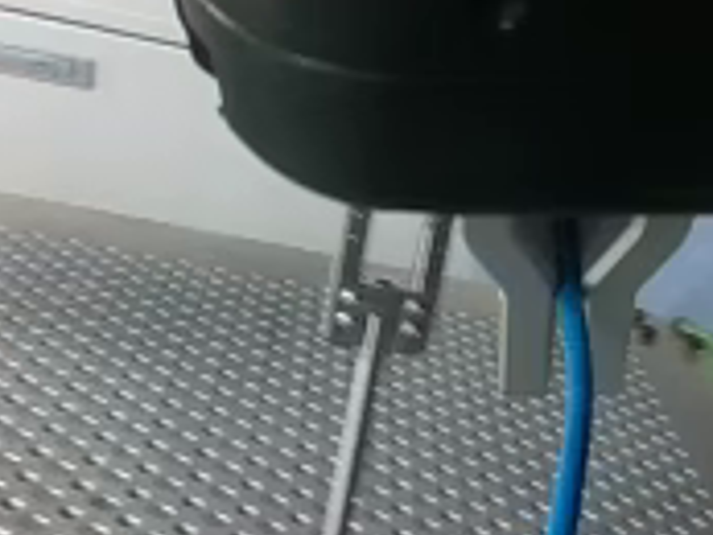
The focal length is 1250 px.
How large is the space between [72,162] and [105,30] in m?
0.130

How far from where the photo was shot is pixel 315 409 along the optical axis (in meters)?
0.569

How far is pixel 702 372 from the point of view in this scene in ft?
2.341

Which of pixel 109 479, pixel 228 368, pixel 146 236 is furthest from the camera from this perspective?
pixel 146 236

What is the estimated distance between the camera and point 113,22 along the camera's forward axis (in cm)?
119.5

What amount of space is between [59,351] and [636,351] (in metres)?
0.331

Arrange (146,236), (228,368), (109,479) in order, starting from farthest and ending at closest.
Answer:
1. (146,236)
2. (228,368)
3. (109,479)

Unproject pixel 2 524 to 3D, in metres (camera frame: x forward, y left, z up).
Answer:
(0.437, 0.120, -0.088)

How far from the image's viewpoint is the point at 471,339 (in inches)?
27.17

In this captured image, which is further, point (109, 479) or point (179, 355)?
point (179, 355)

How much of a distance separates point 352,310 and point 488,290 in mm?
422

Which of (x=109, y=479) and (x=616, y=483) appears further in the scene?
(x=616, y=483)

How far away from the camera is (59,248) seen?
702 mm

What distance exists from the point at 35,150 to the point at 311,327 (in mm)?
647

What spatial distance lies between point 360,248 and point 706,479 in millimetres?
290

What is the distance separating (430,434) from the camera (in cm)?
56.5

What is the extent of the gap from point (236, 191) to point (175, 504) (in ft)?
2.582

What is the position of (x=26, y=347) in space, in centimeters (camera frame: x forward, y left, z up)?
(57.5, 14.7, -3.6)

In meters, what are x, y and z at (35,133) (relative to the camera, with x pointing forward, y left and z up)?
(1.224, 0.302, 0.126)

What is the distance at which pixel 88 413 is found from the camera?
1.723 ft

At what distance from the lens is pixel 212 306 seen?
665 millimetres

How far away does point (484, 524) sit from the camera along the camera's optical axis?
0.494 m

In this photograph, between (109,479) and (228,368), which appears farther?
(228,368)
